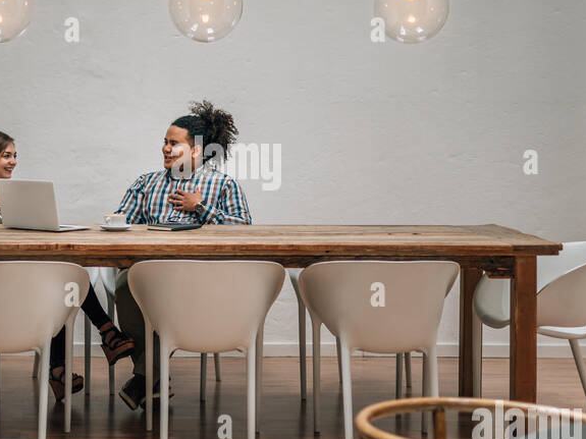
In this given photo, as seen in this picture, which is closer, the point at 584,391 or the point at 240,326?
the point at 240,326

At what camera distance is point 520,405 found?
2.40 metres

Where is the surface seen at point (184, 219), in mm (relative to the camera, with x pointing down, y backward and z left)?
(0, -5090, 527)

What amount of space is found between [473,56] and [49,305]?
3371mm

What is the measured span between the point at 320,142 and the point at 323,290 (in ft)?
7.68

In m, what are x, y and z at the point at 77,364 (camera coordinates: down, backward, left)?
(0.85, -6.06, 1.26)

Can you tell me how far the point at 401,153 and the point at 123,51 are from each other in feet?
5.80

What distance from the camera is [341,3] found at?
6271 millimetres

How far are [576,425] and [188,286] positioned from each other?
2052 mm

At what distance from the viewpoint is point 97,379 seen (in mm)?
5511

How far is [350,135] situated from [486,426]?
7.55 feet

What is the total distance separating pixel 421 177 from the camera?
20.9ft

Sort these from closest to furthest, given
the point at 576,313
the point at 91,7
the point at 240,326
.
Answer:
the point at 240,326 → the point at 576,313 → the point at 91,7

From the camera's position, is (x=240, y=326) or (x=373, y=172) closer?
(x=240, y=326)

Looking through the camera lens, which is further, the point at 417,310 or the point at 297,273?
the point at 297,273

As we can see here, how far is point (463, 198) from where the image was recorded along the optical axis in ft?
20.9

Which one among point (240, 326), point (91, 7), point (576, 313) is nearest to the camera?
point (240, 326)

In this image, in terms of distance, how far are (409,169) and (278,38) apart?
111cm

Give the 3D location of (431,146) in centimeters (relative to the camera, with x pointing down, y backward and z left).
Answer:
(-44, -635, -83)

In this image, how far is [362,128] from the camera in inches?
249

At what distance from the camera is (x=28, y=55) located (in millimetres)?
6173

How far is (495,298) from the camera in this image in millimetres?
4659

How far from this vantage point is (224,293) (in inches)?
157
